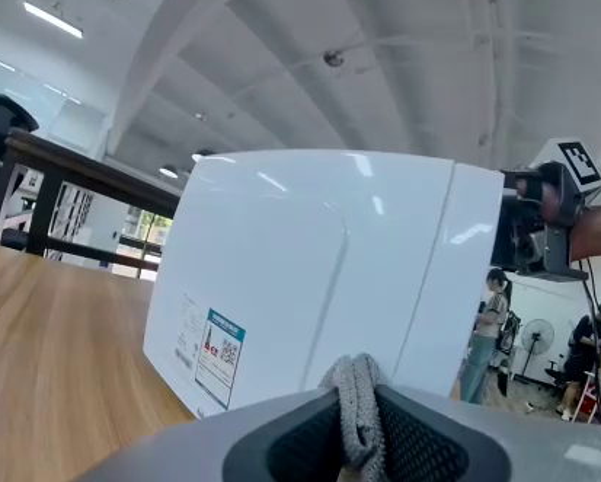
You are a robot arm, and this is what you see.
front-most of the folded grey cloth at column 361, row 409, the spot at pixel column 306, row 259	the folded grey cloth at column 361, row 409
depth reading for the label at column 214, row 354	160 mm
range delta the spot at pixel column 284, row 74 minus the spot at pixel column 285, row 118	-1137 mm
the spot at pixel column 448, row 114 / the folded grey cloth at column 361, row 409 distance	3709 mm
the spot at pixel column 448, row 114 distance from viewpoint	2512 mm
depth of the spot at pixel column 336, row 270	124 mm
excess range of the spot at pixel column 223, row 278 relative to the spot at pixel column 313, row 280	45 mm
